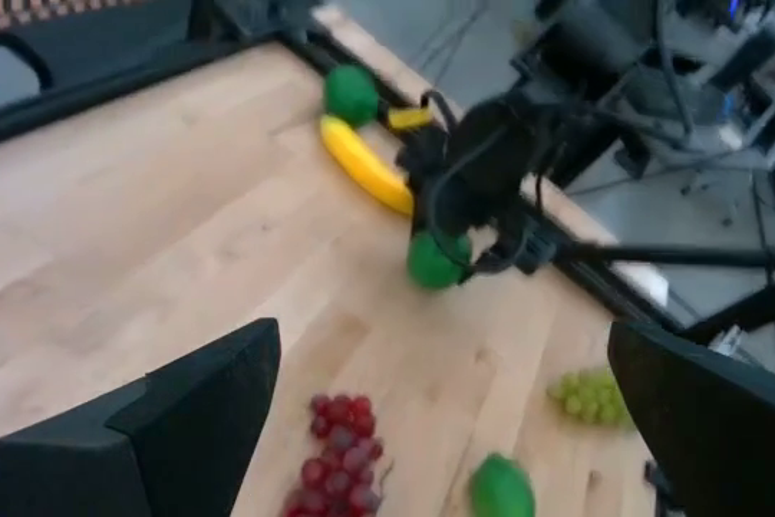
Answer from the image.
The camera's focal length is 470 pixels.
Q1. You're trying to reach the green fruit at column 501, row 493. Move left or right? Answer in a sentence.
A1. Compared with the jaws, the green fruit at column 501, row 493 is off to the right.

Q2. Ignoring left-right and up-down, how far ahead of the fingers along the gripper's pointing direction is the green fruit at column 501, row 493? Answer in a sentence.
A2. For the fingertips to be even with the green fruit at column 501, row 493, the arm must advance 20.2 centimeters.

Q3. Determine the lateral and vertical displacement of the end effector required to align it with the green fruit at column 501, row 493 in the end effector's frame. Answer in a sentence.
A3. To center the green fruit at column 501, row 493 on the tool axis, the gripper moves 7.3 centimeters to the right and 25.8 centimeters down.

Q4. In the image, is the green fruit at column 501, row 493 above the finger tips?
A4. No.

